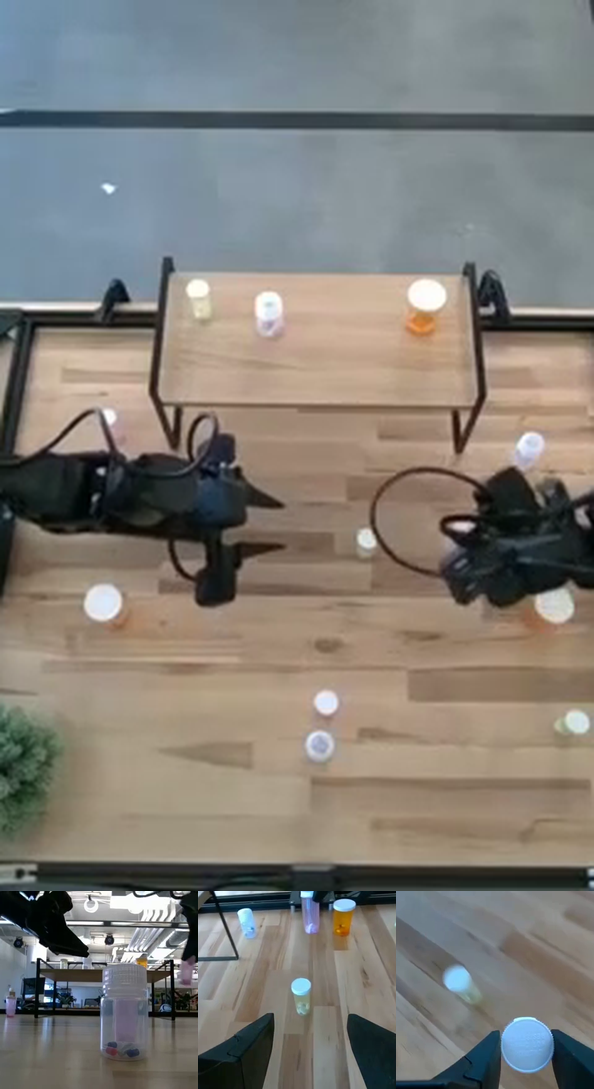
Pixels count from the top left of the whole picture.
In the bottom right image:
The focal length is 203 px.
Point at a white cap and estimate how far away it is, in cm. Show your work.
Position in the image: (527, 1044)
Opposite edges: (527, 1017), (527, 1073)
Apparent size = 1073 - 1017 = 56 px
Actual size ~ 2.6 cm
Distance = focal length * actual size / apparent size = 203 * 2.6 / 56 = 9.4 cm
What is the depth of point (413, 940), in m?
0.308
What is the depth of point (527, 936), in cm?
27.9
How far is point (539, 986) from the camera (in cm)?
25.5
